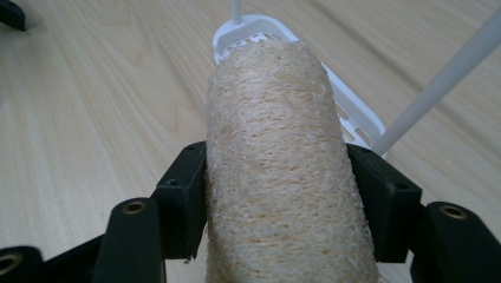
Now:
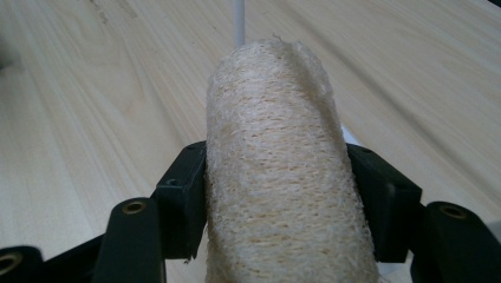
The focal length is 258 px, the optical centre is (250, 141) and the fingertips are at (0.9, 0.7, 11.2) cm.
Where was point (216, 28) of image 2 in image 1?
out of view
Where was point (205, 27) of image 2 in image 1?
out of view
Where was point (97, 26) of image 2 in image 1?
out of view
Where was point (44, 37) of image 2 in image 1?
[63, 3]
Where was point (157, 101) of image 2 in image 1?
[163, 53]
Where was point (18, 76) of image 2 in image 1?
[42, 35]
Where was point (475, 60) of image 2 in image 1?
[455, 16]
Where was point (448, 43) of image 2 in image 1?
[431, 1]
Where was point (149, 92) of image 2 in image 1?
[156, 46]
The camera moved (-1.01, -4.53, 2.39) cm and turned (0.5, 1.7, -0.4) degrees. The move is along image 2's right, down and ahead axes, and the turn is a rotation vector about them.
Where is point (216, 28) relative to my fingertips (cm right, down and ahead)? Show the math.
Same point in image 1: out of view, so can't triangulate
Depth ≈ 24.2 cm
Right of the camera = (x − centre x) × depth / focal length = (216 − 250) × 24.2 / 258 = -3.2 cm
Down from the camera = (y − centre y) × depth / focal length = (28 − 141) × 24.2 / 258 = -10.6 cm
Offset = (right, down, depth) − fingertips = (-3.2, -10.6, 24.2) − (0.9, 0.7, 11.2) = (-4.1, -11.3, 13.0) cm
Is that point where the fingertips would close? no
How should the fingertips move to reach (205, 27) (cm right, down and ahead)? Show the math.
Same point in image 1: out of view, so can't triangulate
Depth ≈ 24.3 cm
Right of the camera = (x − centre x) × depth / focal length = (205 − 250) × 24.3 / 258 = -4.2 cm
Down from the camera = (y − centre y) × depth / focal length = (27 − 141) × 24.3 / 258 = -10.7 cm
Offset = (right, down, depth) − fingertips = (-4.2, -10.7, 24.3) − (0.9, 0.7, 11.2) = (-5.1, -11.4, 13.1) cm
Is that point where the fingertips would close? no
